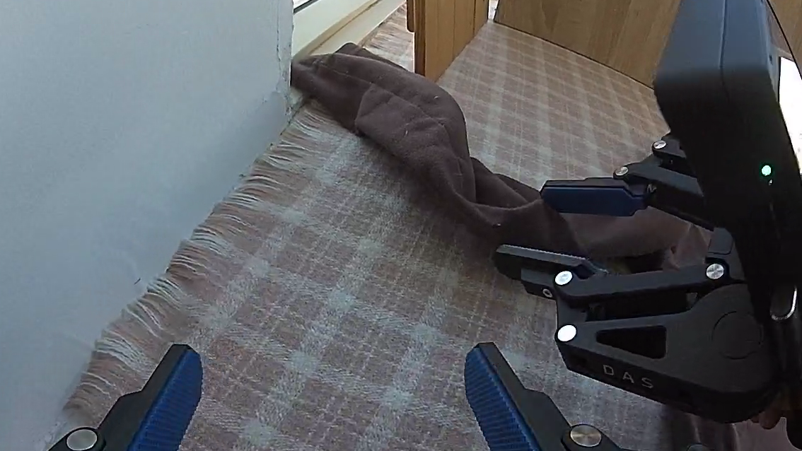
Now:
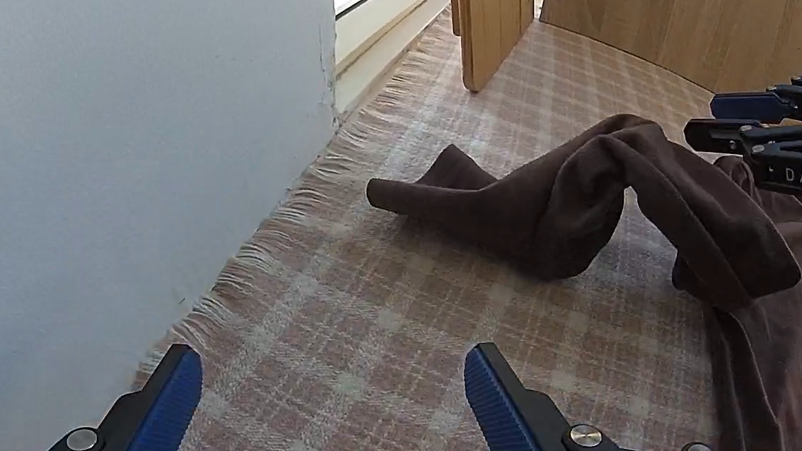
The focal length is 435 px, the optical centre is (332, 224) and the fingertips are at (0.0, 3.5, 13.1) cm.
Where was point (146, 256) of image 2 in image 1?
[105, 235]
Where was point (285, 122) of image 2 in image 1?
[240, 109]
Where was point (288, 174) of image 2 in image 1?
[242, 161]
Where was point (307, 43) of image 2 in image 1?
[265, 34]
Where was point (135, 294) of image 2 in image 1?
[93, 273]
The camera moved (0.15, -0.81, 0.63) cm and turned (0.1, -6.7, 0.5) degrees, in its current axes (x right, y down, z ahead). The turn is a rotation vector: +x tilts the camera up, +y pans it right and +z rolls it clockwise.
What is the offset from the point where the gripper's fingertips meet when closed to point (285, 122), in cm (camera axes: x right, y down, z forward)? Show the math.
Same point in image 1: (240, 109)
Lens distortion: too large to triangulate
Depth by eye ≈ 23.8 cm
Right of the camera ≈ -2.7 cm
Down from the camera ≈ -5.7 cm
Offset = (right, down, depth) - fingertips = (-2.7, -5.7, 23.8) - (0.0, 3.5, 13.1) = (-2.7, -9.2, 10.7) cm
Between the fingers? no
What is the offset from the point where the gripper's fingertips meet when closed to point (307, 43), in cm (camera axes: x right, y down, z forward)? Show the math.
Same point in image 1: (265, 34)
Lens distortion: small
Without the rotation = (265, 34) rotated by (-0.1, 6.7, -0.5) degrees = (315, 37)
Disparity in x = 315 - 307 = 8 px, too small to triangulate
Depth by eye ≈ 23.0 cm
Right of the camera ≈ -1.4 cm
Down from the camera ≈ -10.2 cm
Offset = (right, down, depth) - fingertips = (-1.4, -10.2, 23.0) - (0.0, 3.5, 13.1) = (-1.4, -13.7, 9.9) cm
Between the fingers? no
